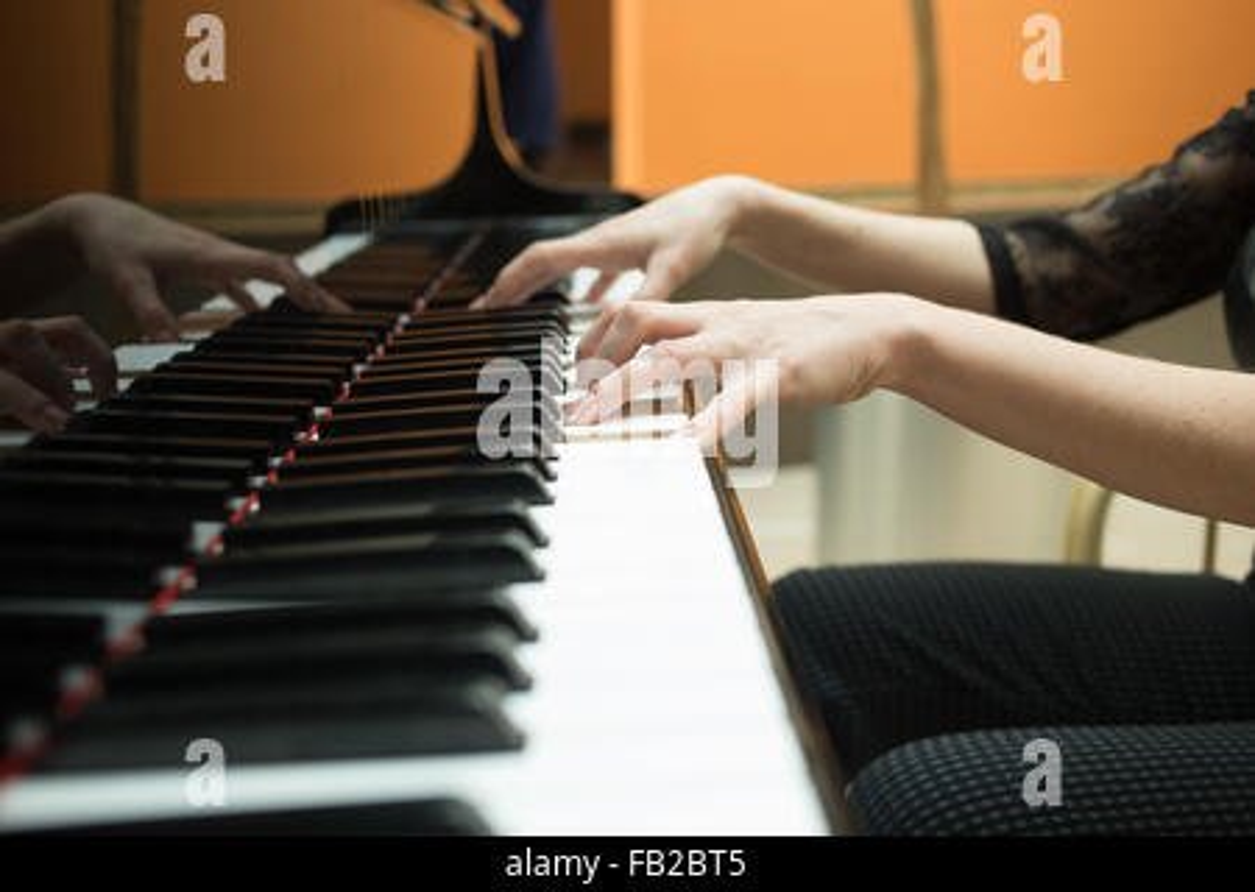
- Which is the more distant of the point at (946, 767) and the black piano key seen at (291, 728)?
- the point at (946, 767)
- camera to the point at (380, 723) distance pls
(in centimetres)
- 31.3 centimetres
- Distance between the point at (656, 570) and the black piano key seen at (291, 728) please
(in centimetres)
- 9.6 centimetres
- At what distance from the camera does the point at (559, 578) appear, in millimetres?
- 362 millimetres
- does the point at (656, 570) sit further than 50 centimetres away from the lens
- nope
